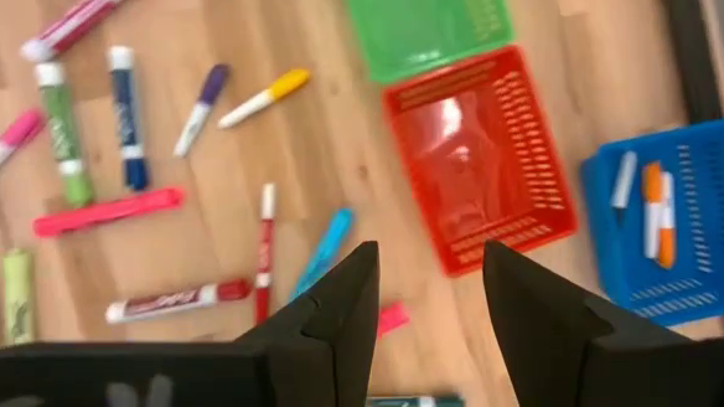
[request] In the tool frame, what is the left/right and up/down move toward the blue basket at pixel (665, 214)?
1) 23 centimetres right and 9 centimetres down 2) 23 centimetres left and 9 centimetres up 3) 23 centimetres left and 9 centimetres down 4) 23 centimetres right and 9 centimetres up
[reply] 1)
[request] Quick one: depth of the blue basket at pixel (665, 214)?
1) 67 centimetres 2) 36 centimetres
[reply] 2)
